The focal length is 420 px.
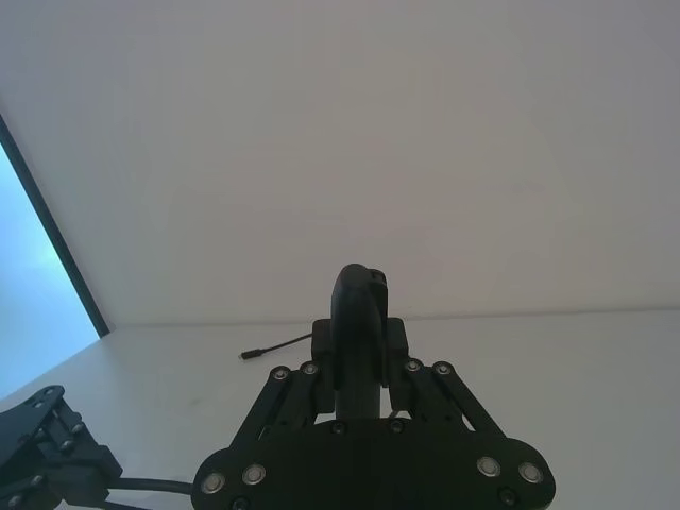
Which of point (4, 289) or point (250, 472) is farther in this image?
point (4, 289)

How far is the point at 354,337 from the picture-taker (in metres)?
0.150

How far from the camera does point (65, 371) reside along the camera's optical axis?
2.453 ft

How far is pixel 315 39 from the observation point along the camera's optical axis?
1.523ft

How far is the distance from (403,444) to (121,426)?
552 mm

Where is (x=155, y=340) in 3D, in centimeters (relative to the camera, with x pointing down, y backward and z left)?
(15.8, -76.3, 33.8)

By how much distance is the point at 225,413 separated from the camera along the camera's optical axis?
503mm

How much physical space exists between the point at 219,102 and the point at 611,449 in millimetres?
551

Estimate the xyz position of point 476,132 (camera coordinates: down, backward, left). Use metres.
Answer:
(-0.129, -0.442, -0.144)

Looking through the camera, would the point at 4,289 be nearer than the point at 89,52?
No

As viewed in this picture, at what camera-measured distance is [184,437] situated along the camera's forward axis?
0.483m

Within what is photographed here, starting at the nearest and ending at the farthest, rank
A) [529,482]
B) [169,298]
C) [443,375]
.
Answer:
[529,482] → [443,375] → [169,298]

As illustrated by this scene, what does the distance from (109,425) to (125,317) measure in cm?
32.2

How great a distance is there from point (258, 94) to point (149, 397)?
0.437 meters

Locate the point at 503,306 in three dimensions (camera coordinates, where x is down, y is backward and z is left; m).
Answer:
(0.066, -0.525, -0.204)

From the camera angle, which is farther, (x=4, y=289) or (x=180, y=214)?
(x=4, y=289)

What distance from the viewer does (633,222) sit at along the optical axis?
1.408 ft

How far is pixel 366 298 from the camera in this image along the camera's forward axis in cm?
14.9

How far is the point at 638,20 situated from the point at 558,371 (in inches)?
12.79

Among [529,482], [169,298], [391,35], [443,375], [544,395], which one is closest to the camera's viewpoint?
[529,482]

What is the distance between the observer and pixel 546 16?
379 millimetres

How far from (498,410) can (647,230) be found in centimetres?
24.4

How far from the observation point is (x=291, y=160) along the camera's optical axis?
0.537 m
